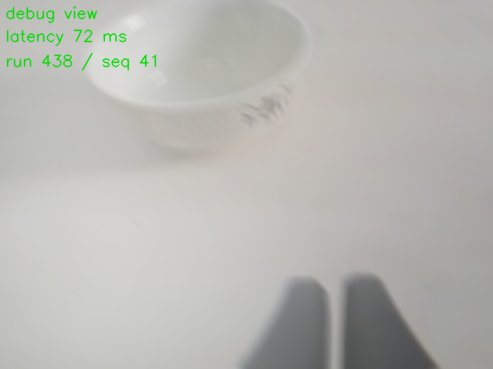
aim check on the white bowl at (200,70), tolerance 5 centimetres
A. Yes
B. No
B
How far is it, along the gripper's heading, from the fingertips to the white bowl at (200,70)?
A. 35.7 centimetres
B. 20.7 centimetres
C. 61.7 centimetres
A
